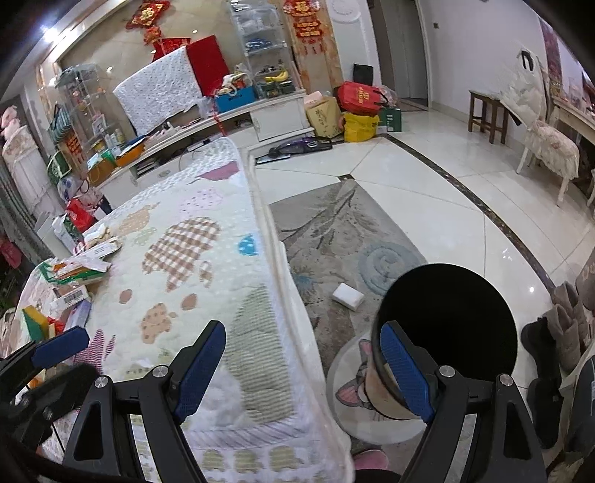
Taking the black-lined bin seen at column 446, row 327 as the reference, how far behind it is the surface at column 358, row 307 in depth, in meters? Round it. ~0.40 metres.
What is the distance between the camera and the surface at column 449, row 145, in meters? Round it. ~1.41 metres.
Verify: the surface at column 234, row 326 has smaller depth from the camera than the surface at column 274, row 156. Yes.
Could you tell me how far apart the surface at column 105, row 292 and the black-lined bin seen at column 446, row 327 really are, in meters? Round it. ~0.55 metres.
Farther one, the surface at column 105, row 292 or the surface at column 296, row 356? The surface at column 105, row 292.
